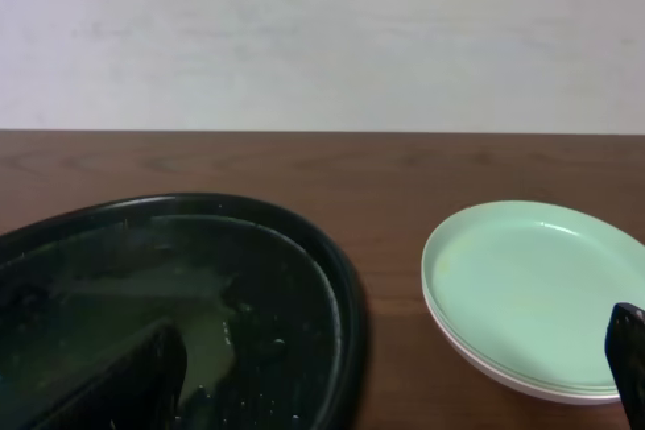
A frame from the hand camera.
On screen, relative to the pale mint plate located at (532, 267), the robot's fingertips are lower.
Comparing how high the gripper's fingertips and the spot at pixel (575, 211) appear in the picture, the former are lower.
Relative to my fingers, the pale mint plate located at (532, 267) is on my right.
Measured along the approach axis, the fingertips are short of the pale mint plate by 0.220m.
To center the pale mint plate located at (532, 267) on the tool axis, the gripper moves 0.120m right and 0.130m down.
